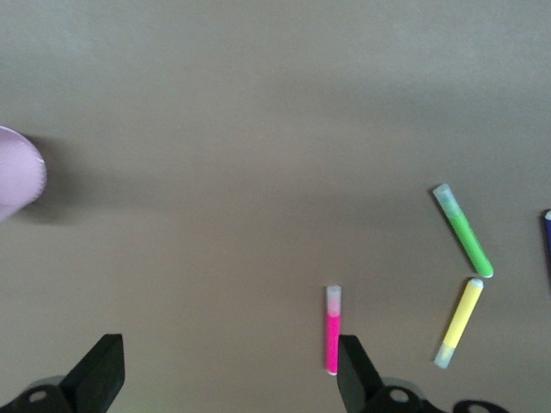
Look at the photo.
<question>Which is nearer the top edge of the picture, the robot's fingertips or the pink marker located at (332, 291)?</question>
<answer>The pink marker located at (332, 291) is nearer the top of the picture than the robot's fingertips.</answer>
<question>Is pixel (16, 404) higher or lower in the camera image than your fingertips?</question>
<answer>Pixel (16, 404) is lower in the camera image.</answer>
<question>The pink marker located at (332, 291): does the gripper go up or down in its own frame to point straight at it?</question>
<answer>For pointing at the pink marker located at (332, 291), the required vertical shift in gripper coordinates is down.</answer>
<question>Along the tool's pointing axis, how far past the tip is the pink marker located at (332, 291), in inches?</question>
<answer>Along the gripper's pointing direction, the pink marker located at (332, 291) lies ahead of the fingertips by 10.1 inches.</answer>
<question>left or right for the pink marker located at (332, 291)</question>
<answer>The lateral correction needed for the pink marker located at (332, 291) is to the right.</answer>
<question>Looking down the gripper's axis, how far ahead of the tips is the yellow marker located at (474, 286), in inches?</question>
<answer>The axial distance from the jaws to the yellow marker located at (474, 286) is 9.8 inches.</answer>
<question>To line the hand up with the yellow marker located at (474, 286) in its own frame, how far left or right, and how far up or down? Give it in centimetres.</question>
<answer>In the gripper's own frame, pointing the fingers straight at the yellow marker located at (474, 286) calls for a shift of 26.3 centimetres right and 3.6 centimetres down.</answer>
